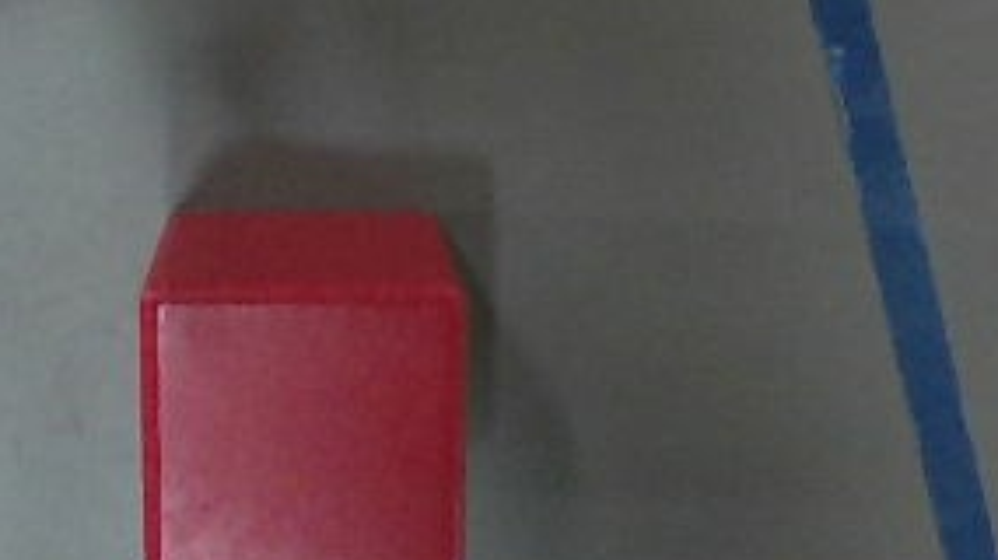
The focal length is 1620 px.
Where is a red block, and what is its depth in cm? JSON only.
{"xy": [306, 334], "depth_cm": 23.8}
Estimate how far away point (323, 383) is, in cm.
23.9
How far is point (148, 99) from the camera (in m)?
0.283
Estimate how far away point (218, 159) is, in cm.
28.5
